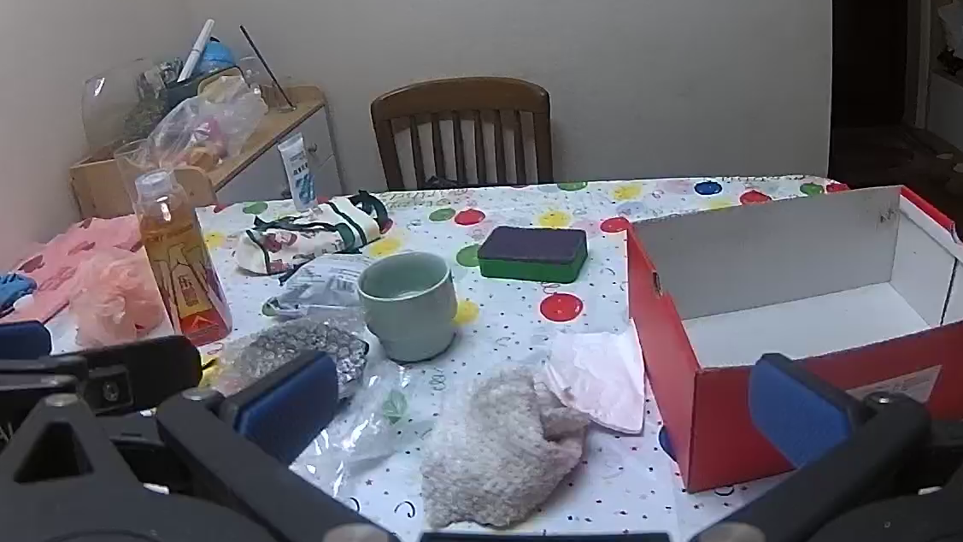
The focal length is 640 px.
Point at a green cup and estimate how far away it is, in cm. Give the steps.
Location: (415, 299)
Endpoints: (366, 316), (455, 296)
Span in pixels = sqrt((455 - 366)**2 + (316 - 296)**2) = 91 px
Physical span ~ 7.7 cm
Depth = focal length * physical span / span in pixels = 640 * 7.7 / 91 = 54.2 cm
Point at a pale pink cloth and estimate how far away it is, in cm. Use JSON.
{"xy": [55, 265], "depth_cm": 75.8}
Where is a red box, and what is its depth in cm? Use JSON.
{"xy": [866, 288], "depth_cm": 55.4}
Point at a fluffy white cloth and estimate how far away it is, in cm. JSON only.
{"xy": [501, 446], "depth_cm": 38.5}
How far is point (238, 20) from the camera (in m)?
1.40
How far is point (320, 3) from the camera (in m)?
1.39
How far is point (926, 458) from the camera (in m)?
0.08
